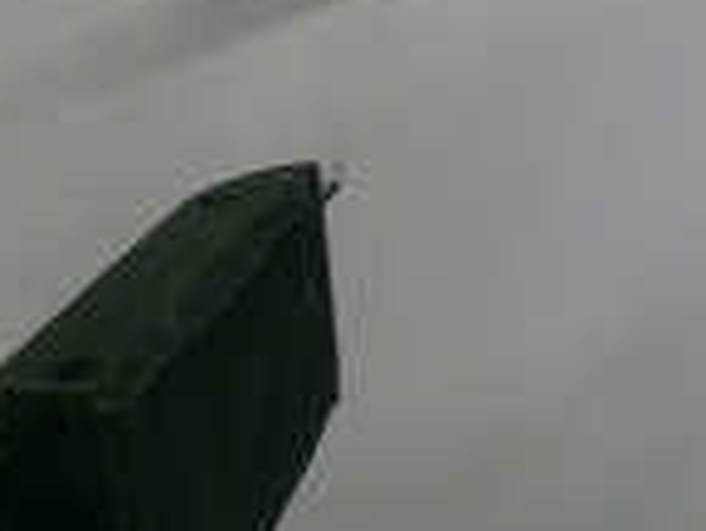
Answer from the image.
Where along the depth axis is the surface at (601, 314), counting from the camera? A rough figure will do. The camera is 18 centimetres from the surface at (601, 314).
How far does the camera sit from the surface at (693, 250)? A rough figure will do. About 19 centimetres from the camera.
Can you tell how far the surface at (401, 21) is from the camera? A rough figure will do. 22 centimetres from the camera.
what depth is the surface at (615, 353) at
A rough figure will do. About 18 centimetres.
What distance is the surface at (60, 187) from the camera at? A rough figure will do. Depth: 21 centimetres.
